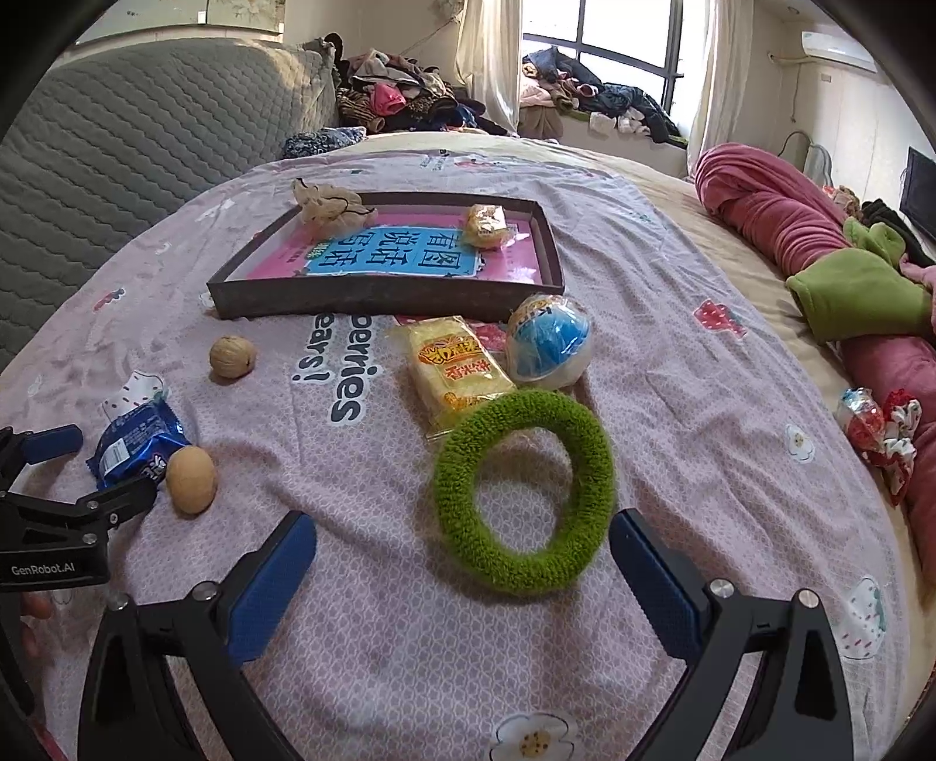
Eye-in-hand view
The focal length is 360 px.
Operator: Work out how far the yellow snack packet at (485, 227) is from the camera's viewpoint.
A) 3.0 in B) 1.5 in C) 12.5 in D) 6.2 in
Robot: C
